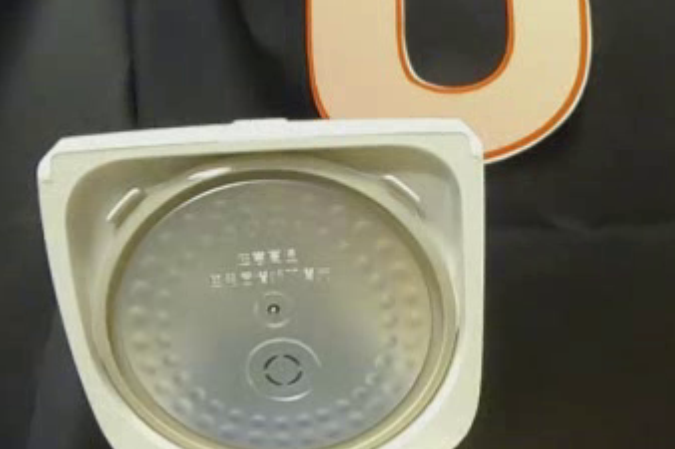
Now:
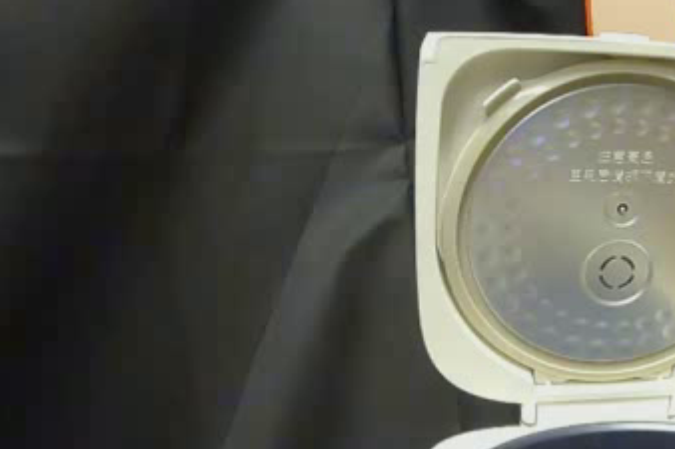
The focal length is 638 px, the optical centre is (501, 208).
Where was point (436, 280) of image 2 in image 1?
[104, 388]
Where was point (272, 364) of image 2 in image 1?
[48, 437]
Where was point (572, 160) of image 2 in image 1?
[210, 266]
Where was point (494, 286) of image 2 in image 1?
[162, 391]
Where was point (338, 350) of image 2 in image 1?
hidden
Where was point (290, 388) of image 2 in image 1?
out of view
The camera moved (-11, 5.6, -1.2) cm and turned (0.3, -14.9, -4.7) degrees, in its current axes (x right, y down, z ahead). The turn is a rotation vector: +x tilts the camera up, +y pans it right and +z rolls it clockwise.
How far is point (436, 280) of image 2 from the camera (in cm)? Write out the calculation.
Same point in image 1: (104, 388)
Lens distortion: too large to triangulate
Depth by eye ≈ 34.9 cm
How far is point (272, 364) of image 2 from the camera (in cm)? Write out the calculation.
Same point in image 1: (48, 437)
Lens distortion: too large to triangulate
Depth by eye ≈ 63.2 cm
